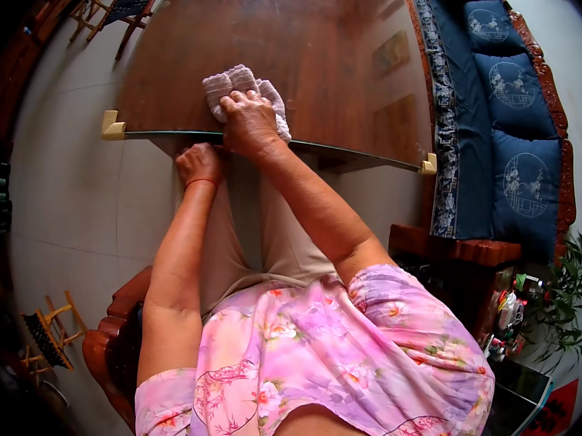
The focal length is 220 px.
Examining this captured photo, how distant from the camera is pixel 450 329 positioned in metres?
0.158

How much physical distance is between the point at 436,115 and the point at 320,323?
966 mm

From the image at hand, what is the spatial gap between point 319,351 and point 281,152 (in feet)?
0.854

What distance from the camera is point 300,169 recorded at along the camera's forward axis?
1.018ft

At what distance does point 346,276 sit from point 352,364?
134 millimetres

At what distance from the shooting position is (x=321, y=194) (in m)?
0.308

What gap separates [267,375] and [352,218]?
0.228 m

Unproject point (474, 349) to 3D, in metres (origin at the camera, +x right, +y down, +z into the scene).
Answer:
(0.175, 0.129, 0.130)

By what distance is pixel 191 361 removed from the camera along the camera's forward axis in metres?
0.184

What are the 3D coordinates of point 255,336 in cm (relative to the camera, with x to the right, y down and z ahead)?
(-4.4, 13.9, 23.4)

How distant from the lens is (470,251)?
63.5 cm

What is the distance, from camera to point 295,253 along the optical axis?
1.452ft

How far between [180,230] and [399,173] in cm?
107.5

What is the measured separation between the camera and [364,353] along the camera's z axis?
0.627 feet

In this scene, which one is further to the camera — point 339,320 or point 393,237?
point 393,237

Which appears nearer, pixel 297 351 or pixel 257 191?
pixel 297 351

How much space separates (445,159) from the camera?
2.365 ft

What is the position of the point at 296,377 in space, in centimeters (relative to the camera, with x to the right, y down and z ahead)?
(0.4, 16.7, 19.0)

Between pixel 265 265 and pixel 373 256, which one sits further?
pixel 265 265

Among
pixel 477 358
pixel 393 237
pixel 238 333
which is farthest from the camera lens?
pixel 393 237

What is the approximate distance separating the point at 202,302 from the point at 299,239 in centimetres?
22.7

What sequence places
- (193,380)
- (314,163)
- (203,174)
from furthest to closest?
(314,163)
(203,174)
(193,380)

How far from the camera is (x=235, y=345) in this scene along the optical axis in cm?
24.1
